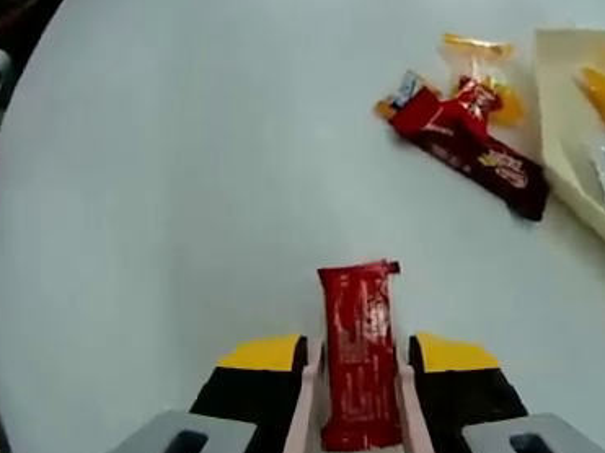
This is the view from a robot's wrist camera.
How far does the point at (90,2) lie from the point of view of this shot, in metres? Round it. ~0.29 metres
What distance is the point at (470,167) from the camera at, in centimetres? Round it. ~16 centimetres
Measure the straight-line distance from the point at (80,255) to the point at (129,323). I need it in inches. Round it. ~2 inches
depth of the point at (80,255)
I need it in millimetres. ~177 millimetres
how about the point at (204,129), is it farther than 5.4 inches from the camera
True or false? True
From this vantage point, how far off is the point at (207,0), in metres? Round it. ~0.25 metres
